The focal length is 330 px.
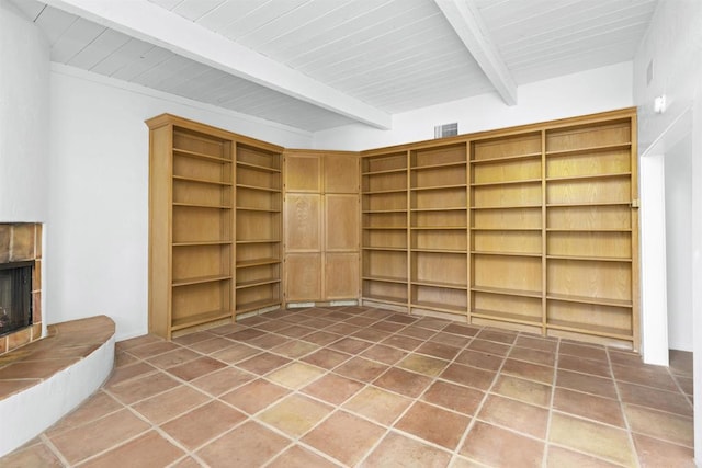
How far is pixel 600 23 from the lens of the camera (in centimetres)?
295

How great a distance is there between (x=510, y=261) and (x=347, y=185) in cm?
264

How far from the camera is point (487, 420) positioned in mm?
2209

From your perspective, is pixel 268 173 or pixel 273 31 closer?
pixel 273 31

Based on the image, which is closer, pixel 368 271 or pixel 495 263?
pixel 495 263

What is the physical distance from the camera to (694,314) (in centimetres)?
182

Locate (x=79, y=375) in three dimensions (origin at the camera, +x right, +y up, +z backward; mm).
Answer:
(-1938, -1010, -2391)

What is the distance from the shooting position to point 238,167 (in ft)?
16.0

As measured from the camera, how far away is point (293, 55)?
345 cm

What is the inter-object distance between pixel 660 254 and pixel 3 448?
5031 millimetres

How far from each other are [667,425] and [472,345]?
64.7 inches

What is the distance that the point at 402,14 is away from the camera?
2799 mm

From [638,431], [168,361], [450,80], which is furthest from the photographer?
[450,80]

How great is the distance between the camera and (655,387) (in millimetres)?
2658

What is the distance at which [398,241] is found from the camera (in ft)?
17.6

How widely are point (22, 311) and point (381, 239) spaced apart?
14.1ft

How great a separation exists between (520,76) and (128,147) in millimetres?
4675

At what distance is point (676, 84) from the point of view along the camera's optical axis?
2.19 meters

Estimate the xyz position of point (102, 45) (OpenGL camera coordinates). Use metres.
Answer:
(-2.34, 1.78, -3.16)

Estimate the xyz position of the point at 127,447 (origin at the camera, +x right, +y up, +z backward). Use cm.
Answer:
(-129, -124, -194)

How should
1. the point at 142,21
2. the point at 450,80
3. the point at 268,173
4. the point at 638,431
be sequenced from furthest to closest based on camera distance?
the point at 268,173 > the point at 450,80 > the point at 142,21 > the point at 638,431

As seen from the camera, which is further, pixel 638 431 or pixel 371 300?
pixel 371 300

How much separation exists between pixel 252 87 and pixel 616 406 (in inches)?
187
